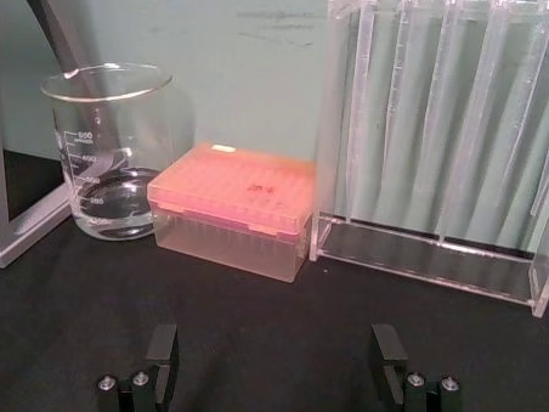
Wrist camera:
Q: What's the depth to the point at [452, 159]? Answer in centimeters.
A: approximately 35.2 centimeters
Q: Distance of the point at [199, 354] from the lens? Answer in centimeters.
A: approximately 27.8 centimeters
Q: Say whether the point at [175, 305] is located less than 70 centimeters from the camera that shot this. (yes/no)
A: yes
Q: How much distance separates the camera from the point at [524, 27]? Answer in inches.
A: approximately 11.4 inches
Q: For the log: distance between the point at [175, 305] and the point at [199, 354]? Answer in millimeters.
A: approximately 44 millimeters
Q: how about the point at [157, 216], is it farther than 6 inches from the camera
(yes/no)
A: yes
